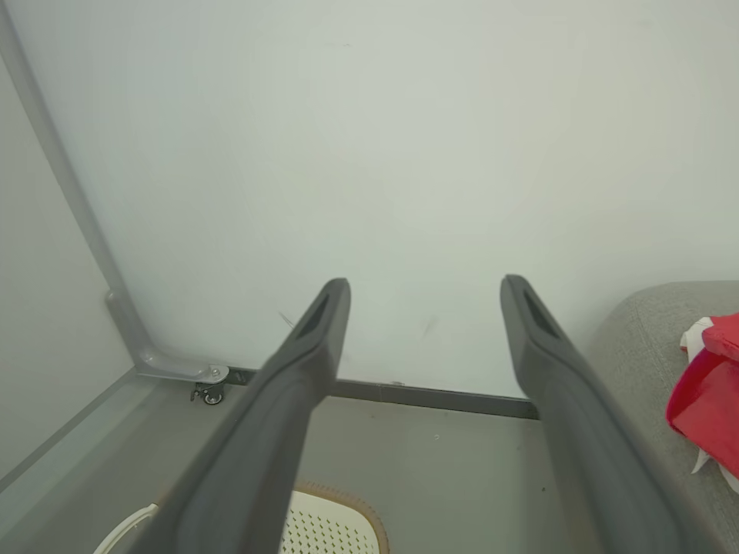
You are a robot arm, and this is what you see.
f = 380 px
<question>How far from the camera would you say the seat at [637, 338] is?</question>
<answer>35.6 cm</answer>
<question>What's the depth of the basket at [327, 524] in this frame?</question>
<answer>47.2 cm</answer>
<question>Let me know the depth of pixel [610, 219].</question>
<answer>44.4 cm</answer>
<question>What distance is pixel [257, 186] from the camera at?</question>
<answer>58.5 cm</answer>
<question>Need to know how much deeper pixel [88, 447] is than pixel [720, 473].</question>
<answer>51.5 cm</answer>
